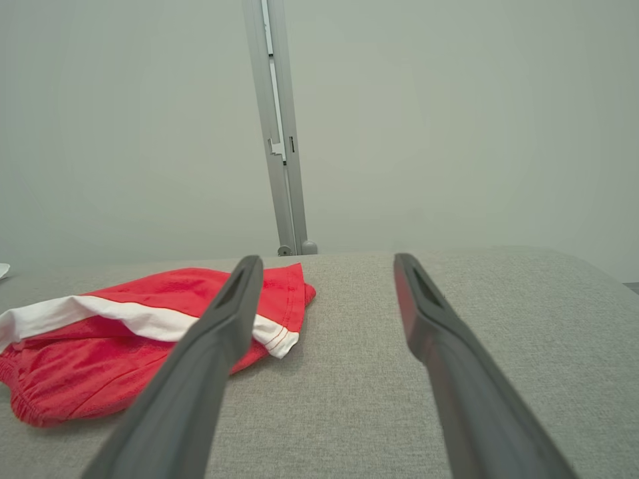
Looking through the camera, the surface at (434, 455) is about 0.209 m away.
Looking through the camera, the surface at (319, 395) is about 0.250 m away.
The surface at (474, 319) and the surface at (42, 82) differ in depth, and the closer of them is the surface at (474, 319).
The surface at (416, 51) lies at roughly 0.625 m from the camera.
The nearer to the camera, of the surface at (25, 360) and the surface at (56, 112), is the surface at (25, 360).
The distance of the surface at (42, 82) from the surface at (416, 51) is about 0.764 m.
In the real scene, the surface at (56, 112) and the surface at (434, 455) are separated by 0.886 m, point to point.
